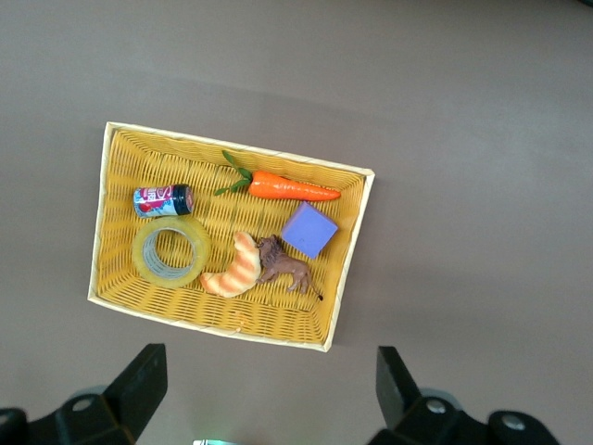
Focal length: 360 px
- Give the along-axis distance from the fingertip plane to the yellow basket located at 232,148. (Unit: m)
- 0.368 m from the fingertips.
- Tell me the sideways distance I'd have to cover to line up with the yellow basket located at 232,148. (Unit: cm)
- Close to 8.1 cm to the left.
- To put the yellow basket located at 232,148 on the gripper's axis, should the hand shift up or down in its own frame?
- The gripper should go up.
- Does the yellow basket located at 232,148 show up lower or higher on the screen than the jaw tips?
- In the frame, the yellow basket located at 232,148 appears higher than the jaw tips.
